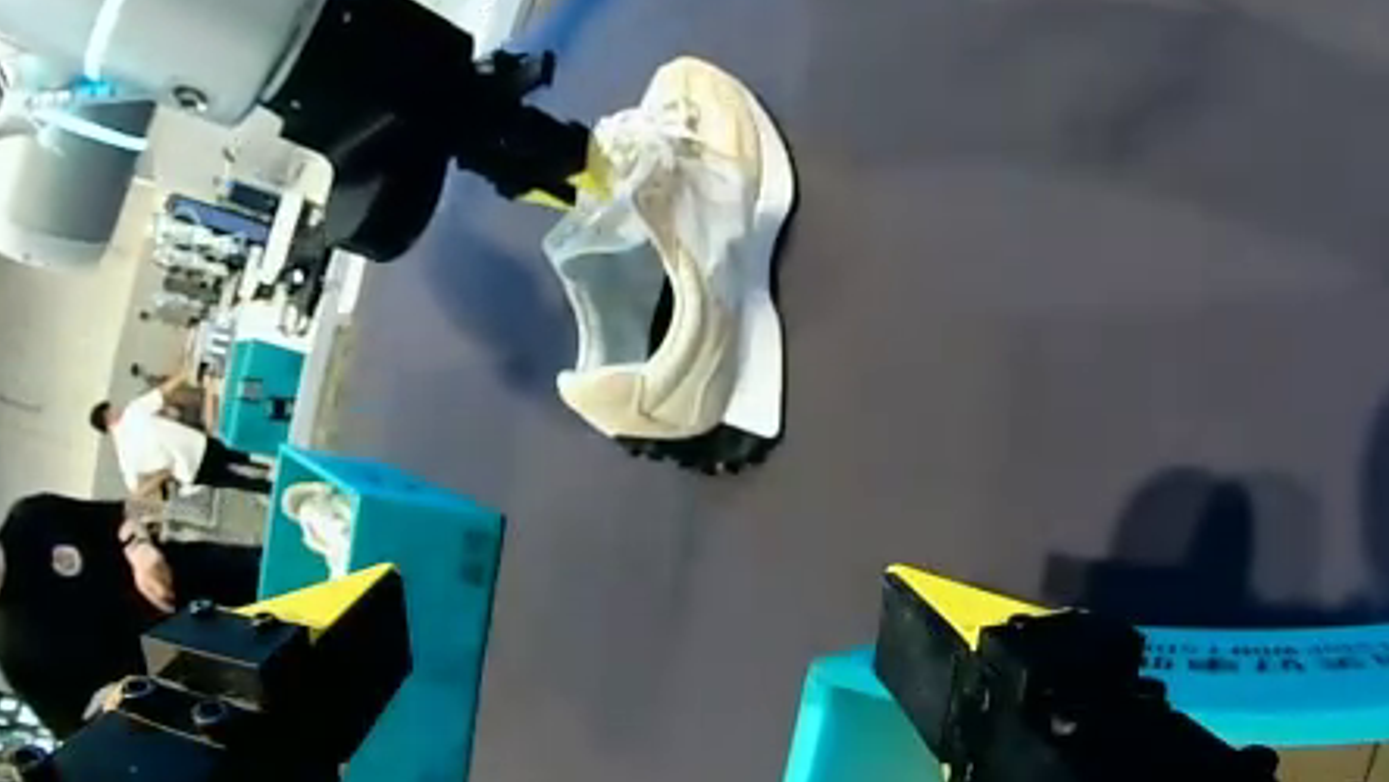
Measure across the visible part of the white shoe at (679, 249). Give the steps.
Physical size ≈ 13.6 cm
Endpoints: (548, 241), (770, 256)
Size in the image = √((770 − 548)² + (256 − 241)²) = 223 px
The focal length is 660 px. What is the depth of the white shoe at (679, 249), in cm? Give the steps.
Distance = focal length × physical size / size in the image = 660 × 13.6 / 223 = 40.3 cm
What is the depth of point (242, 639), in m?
0.069
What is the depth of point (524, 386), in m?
0.600
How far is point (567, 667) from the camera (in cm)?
45.3
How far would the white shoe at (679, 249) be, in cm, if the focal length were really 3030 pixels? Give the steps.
Distance = focal length × physical size / size in the image = 3030 × 13.6 / 223 = 184.8 cm
